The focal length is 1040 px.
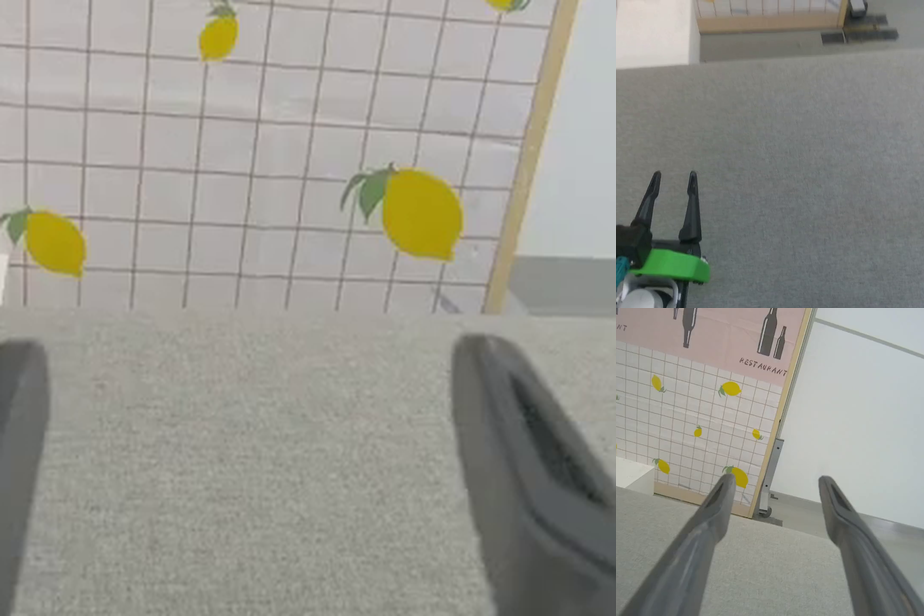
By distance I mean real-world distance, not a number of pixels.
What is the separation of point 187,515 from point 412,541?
0.213ft

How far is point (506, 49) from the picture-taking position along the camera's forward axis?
35.81 inches

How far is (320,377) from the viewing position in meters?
0.384

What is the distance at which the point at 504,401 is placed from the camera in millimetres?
100

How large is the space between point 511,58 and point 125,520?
71.9 centimetres

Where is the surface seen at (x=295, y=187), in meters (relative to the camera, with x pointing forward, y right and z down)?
(0.932, -0.013, -0.110)

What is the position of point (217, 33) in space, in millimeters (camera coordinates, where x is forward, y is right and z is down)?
(850, -77, -230)

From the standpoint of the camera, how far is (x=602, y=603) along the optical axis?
0.078 m

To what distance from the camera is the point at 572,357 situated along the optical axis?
43.6cm

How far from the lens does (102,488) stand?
0.302 metres

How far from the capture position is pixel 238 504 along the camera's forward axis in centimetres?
30.4

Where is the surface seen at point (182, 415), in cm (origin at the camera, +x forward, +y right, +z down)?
(34.7, -4.3, 3.6)

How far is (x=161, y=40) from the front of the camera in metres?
0.844

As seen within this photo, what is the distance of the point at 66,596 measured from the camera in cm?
26.2
